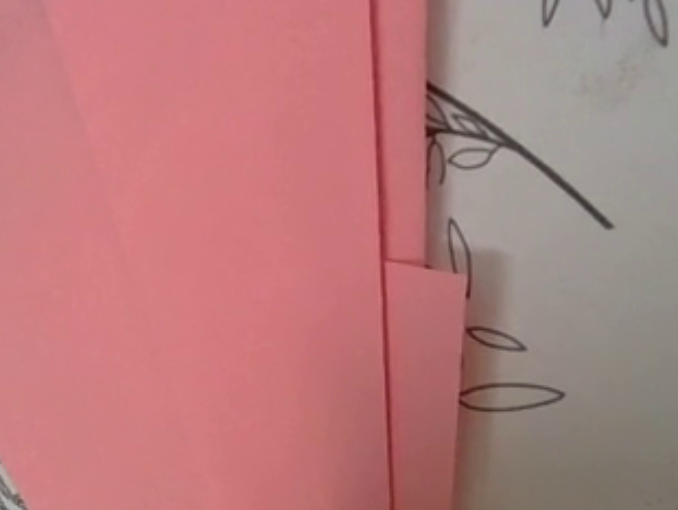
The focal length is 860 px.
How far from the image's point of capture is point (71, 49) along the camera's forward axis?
107mm

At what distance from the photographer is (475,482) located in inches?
3.25

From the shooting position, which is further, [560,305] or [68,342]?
[68,342]

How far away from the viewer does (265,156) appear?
0.298 ft

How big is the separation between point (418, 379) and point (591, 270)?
20 millimetres

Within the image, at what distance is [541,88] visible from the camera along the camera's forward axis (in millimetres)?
76

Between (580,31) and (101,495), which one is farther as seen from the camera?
(101,495)

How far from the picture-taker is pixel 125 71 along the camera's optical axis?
0.102 metres

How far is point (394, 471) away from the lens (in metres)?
0.086

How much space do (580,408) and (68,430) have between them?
70 millimetres

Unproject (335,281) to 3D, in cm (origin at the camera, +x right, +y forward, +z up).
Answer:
(0.0, 8.8, -0.3)

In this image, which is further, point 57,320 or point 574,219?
point 57,320

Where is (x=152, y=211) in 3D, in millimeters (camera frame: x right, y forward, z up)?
(-22, 102, 5)

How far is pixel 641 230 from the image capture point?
0.072 metres

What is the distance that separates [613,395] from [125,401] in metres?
0.061

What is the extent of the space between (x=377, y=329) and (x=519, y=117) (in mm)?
24

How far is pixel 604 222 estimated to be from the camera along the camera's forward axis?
74 millimetres

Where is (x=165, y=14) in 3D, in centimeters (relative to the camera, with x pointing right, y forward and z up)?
(-1.9, 9.7, 2.7)

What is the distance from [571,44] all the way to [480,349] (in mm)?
28

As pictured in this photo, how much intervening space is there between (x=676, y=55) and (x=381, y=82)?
0.086ft

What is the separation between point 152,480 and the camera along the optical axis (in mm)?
107
